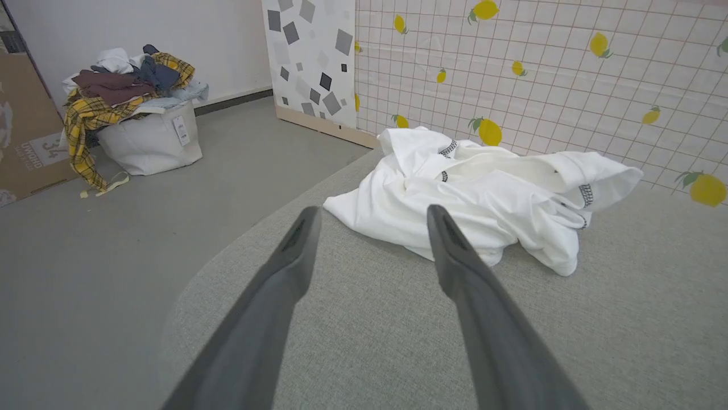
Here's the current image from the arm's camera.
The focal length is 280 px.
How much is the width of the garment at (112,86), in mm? Just about 108 mm.
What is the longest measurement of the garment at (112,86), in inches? Probably 8.6 in.
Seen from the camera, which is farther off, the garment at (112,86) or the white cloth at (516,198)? The garment is the more distant one.
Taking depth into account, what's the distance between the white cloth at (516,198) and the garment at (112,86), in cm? I get 124.0 cm.
